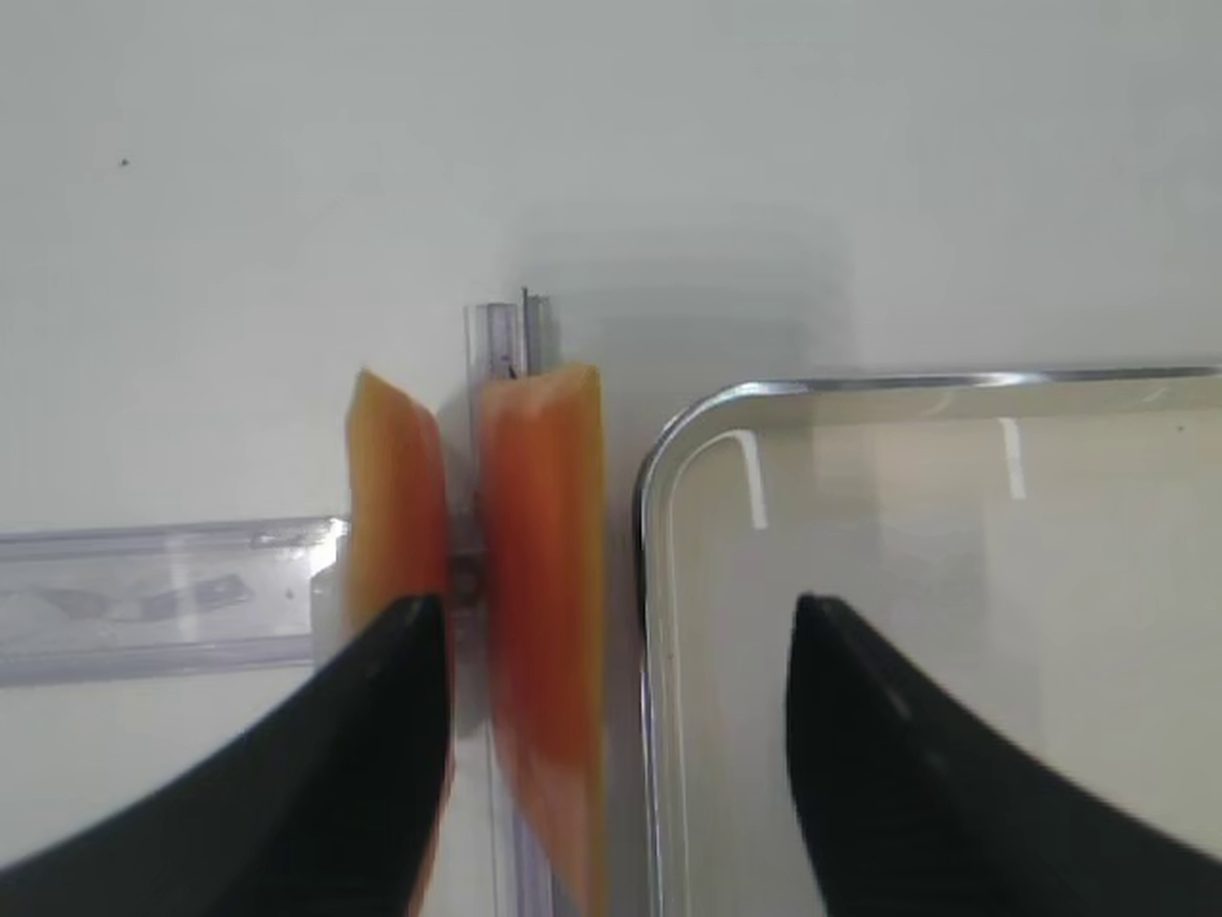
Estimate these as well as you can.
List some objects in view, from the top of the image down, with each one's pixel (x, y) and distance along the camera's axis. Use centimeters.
1. orange wedge block: [541, 444], 15.5 cm
2. orange wedge block: [398, 537], 13.9 cm
3. metal tray: [1047, 547], 23.9 cm

